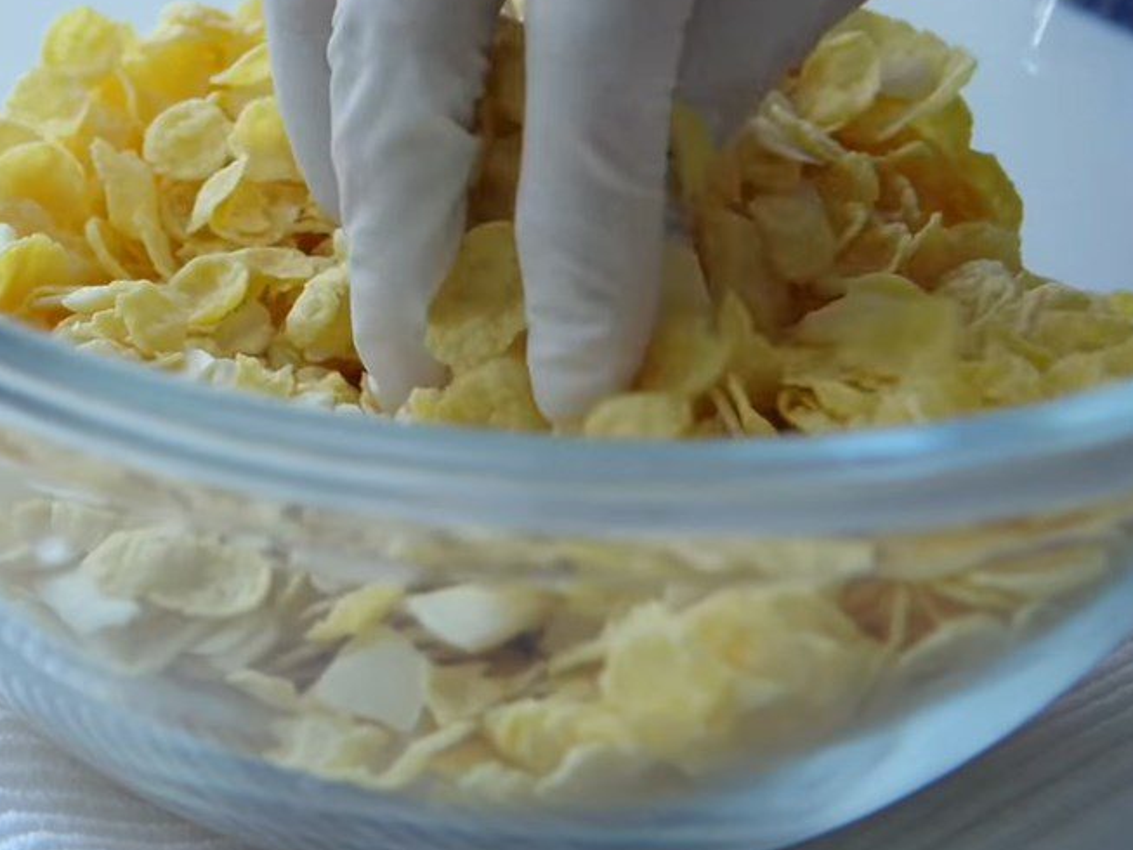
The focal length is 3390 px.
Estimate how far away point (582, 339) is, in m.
0.49
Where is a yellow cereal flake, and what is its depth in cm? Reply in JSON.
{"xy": [179, 571], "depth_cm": 45.6}
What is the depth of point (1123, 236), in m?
0.64
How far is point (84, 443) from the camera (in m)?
0.43
